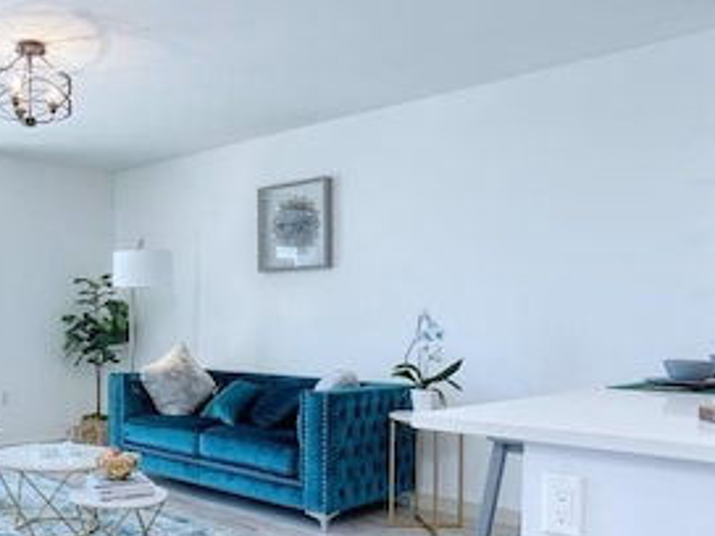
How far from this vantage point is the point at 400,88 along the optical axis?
477 cm

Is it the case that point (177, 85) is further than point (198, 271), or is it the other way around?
point (198, 271)

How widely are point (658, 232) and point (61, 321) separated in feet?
14.9

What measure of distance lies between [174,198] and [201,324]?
1.13 meters

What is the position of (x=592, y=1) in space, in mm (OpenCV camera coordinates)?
(937, -1118, 3697)

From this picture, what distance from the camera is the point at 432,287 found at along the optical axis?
16.0ft

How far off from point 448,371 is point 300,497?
3.51ft

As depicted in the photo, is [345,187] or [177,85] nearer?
[177,85]

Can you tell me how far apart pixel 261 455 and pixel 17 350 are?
115 inches

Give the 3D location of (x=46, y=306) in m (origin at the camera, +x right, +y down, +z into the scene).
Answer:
(-2.72, 0.31, 6.11)

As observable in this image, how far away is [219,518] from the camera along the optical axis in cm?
406

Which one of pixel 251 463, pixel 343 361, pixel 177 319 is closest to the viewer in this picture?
pixel 251 463

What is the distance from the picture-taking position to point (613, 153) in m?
4.38

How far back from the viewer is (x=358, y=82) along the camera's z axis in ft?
15.1

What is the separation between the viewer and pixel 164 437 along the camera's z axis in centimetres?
464

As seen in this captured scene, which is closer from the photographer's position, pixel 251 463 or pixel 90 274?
pixel 251 463

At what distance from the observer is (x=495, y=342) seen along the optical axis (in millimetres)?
4619

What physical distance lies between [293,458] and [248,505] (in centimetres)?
63

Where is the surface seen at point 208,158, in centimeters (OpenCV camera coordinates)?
(-123, -88, 607)

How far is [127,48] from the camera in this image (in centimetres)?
374

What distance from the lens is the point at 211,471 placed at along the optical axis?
440 centimetres

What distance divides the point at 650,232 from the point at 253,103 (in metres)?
2.36

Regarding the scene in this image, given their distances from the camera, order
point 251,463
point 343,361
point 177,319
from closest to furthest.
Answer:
point 251,463 → point 343,361 → point 177,319
